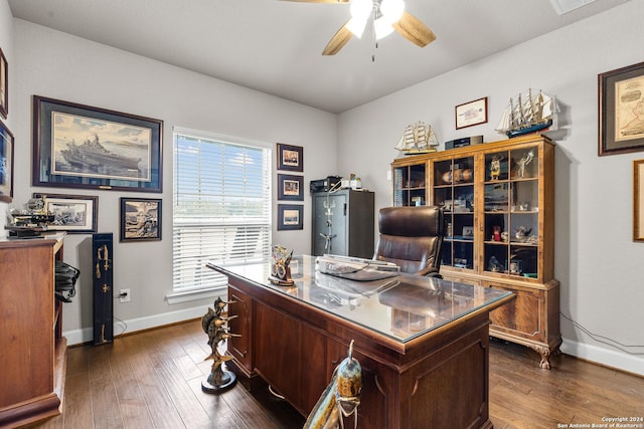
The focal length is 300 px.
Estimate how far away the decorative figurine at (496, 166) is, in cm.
277.5
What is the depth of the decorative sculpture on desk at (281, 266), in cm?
169.6
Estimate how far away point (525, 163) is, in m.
2.623
